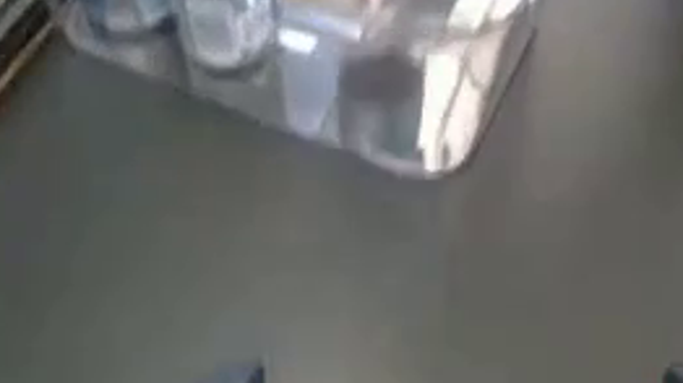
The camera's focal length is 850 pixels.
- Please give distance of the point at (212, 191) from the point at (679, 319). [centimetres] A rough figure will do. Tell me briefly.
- The distance separating the point at (212, 191) and the point at (679, 319) is roughly 22 centimetres.
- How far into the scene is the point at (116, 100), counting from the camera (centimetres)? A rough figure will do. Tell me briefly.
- The point at (116, 100) lies at roughly 44 centimetres from the camera.
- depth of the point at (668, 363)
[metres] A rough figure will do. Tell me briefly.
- The distance from the camera to the point at (668, 363) is 0.35 metres.
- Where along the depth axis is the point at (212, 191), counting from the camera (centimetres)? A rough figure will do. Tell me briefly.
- The distance between the lens and the point at (212, 191) is 40 centimetres.
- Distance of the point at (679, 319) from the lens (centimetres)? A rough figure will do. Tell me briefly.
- From the viewpoint of this photo, the point at (679, 319) is 36 centimetres away.
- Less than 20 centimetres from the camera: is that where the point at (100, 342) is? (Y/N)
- N
